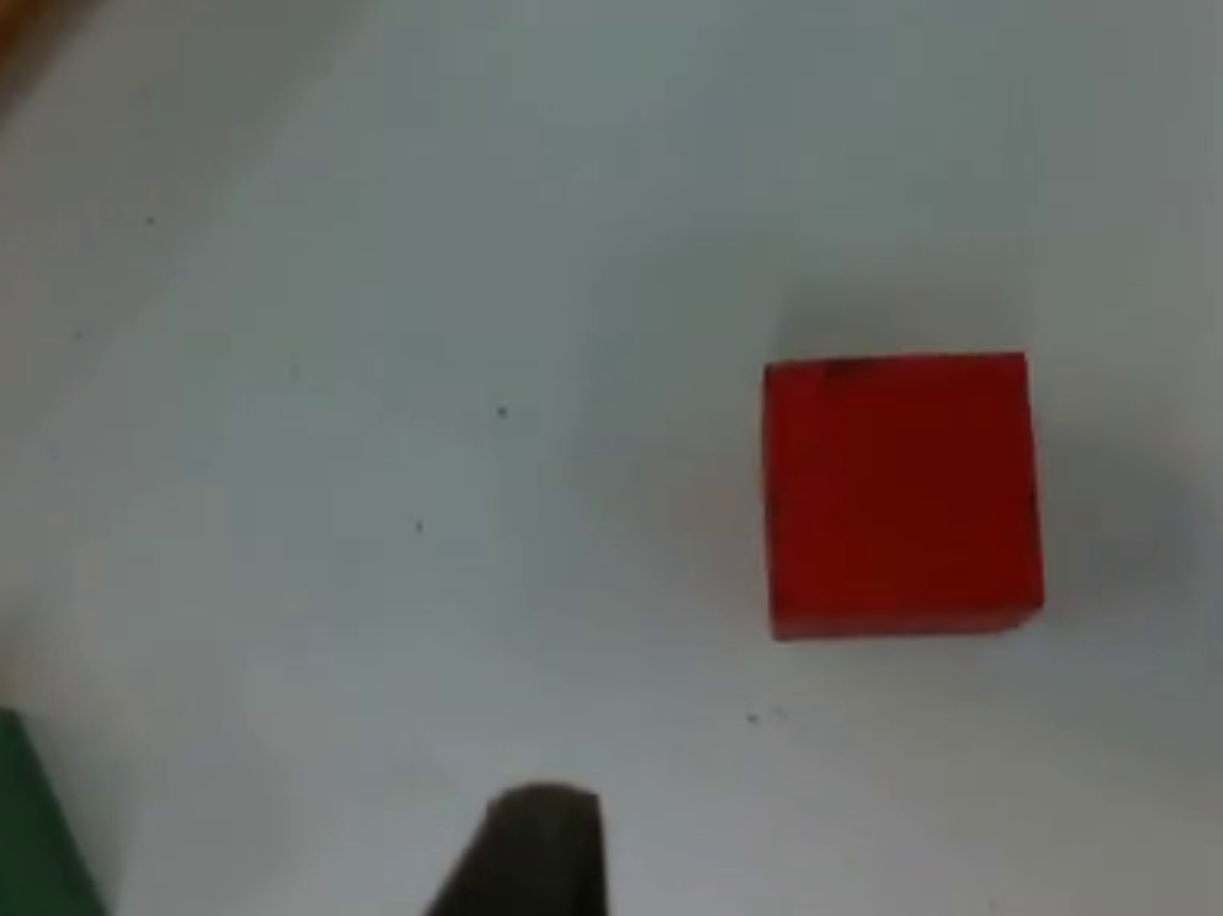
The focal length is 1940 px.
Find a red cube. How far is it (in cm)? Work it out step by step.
Pixel: (901, 501)
Opposite edges: (897, 357), (907, 632)
Apparent size = sqrt((907 - 897)^2 + (632 - 357)^2) = 275 px
True size: about 5.1 cm
Depth = focal length * true size / apparent size = 1940 * 5.1 / 275 = 36.0 cm
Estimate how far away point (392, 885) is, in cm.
39.0
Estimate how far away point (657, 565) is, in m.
0.404
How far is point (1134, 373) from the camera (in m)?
0.411
